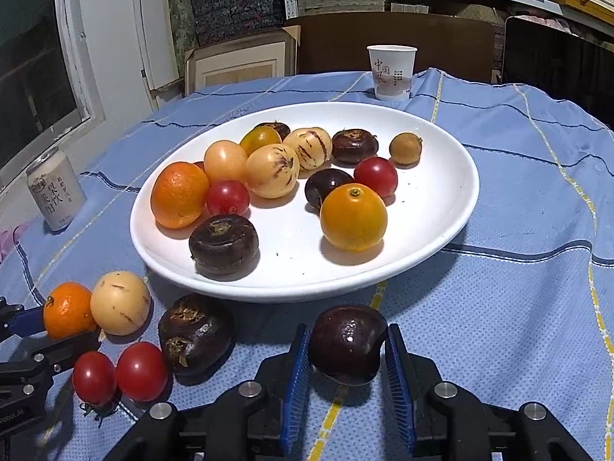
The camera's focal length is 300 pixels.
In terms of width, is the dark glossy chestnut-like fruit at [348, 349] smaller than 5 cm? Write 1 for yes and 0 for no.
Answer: 1
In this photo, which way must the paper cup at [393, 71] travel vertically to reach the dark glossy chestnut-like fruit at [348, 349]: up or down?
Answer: down
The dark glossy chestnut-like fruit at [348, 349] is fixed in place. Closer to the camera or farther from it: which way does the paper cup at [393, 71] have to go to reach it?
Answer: closer
